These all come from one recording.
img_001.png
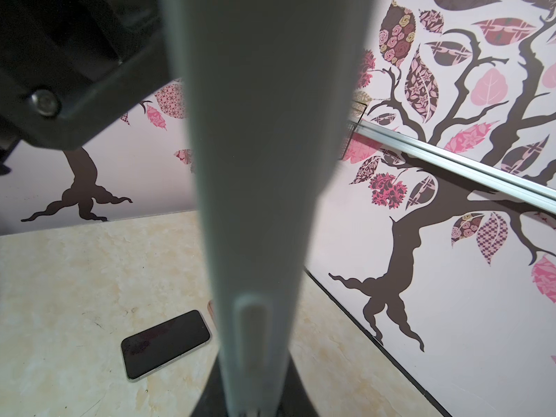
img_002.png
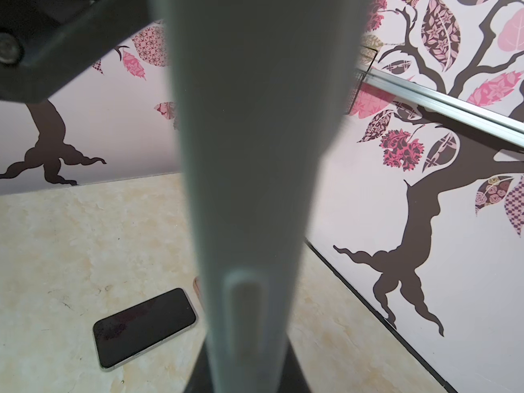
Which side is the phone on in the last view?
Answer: left
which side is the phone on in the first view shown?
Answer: left
